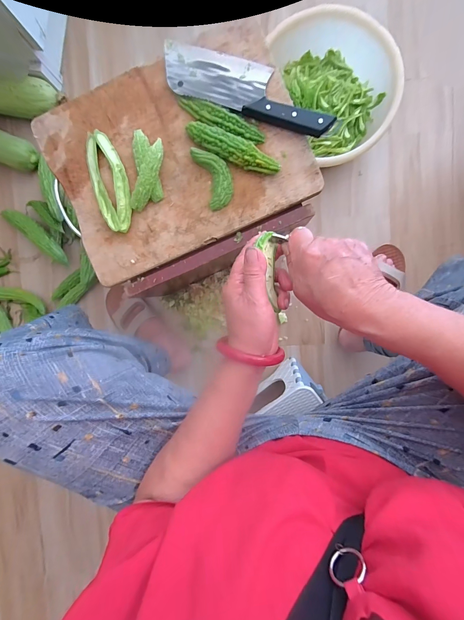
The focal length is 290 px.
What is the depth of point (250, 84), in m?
0.427
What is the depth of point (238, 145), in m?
0.427
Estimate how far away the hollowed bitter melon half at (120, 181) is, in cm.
46.4
